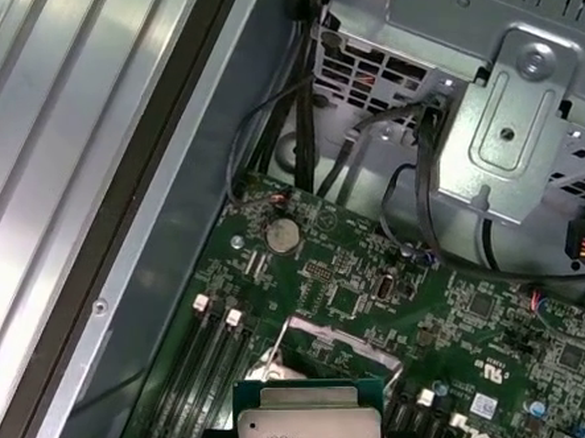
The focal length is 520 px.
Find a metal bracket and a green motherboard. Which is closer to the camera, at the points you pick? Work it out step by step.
Metal bracket: pixel (505, 133), depth ≈ 23.4 cm
Green motherboard: pixel (487, 384), depth ≈ 30.0 cm
Depths: 23.4 < 30.0
Closer to the camera: metal bracket
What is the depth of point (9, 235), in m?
0.349
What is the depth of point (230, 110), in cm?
24.7
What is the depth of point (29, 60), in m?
0.359
